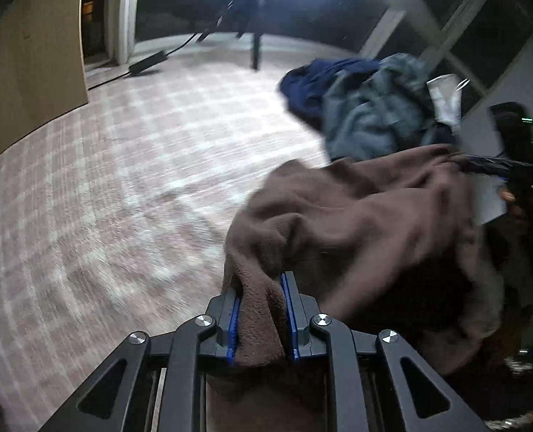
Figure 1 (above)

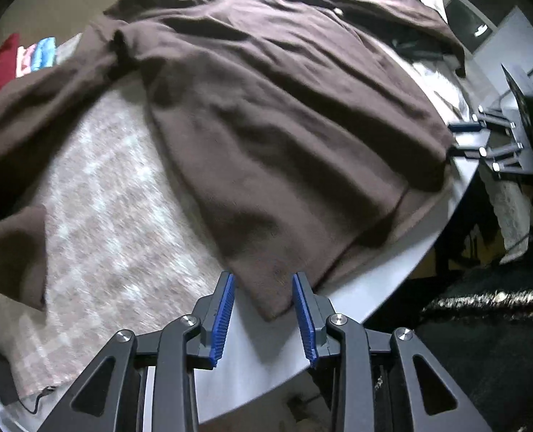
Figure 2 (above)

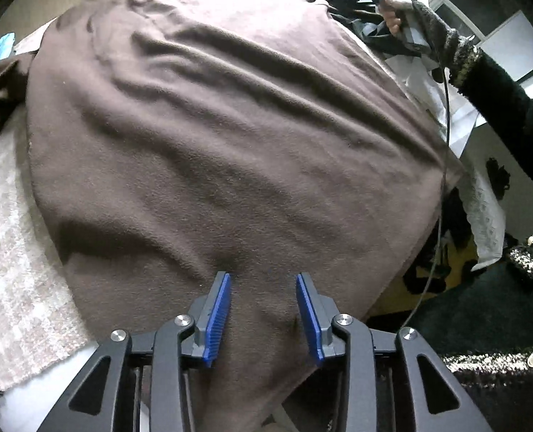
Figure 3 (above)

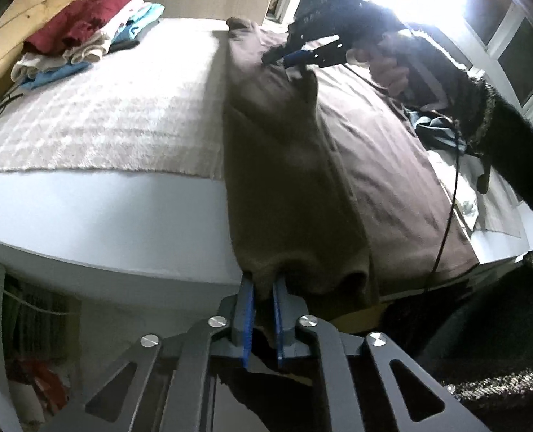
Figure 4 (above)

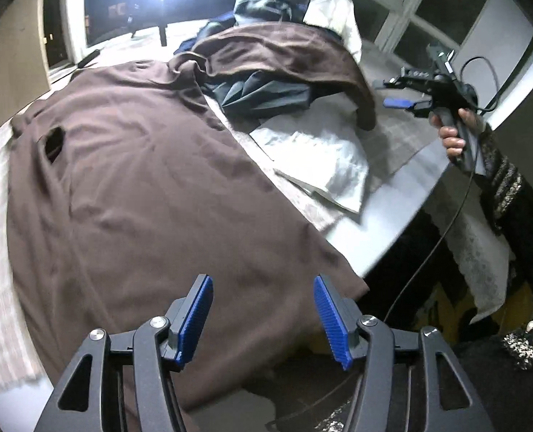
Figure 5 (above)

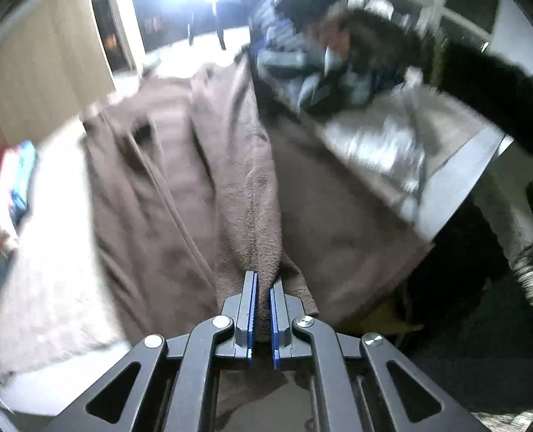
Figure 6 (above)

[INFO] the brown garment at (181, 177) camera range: 27 cm
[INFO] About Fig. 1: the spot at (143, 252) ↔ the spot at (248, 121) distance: 22 cm
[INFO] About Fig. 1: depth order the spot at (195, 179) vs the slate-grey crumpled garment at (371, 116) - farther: The slate-grey crumpled garment at (371, 116)
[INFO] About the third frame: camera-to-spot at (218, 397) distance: 10 cm
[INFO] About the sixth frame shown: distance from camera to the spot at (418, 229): 24 cm
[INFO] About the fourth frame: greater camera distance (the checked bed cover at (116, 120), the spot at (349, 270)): The checked bed cover at (116, 120)
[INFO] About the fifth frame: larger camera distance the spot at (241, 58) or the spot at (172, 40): The spot at (172, 40)
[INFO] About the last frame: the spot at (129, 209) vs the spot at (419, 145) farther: The spot at (419, 145)
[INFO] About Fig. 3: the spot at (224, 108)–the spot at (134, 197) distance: 9 cm
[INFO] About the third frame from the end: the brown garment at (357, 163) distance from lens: 23 cm
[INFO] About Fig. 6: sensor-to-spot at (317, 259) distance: 22 cm
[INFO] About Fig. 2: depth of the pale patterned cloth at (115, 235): 14 cm
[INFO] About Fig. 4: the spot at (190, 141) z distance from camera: 20 cm
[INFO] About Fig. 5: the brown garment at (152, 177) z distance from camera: 21 cm
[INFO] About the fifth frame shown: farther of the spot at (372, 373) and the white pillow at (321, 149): The white pillow at (321, 149)
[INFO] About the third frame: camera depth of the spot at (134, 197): 12 cm
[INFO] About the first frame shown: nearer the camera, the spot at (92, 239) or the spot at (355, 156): The spot at (92, 239)
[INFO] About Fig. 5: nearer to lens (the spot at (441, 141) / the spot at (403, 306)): The spot at (441, 141)
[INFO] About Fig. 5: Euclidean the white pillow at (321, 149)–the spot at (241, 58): 18 cm
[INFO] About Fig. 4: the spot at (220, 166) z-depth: 20 cm
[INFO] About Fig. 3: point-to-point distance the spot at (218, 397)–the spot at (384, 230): 18 cm
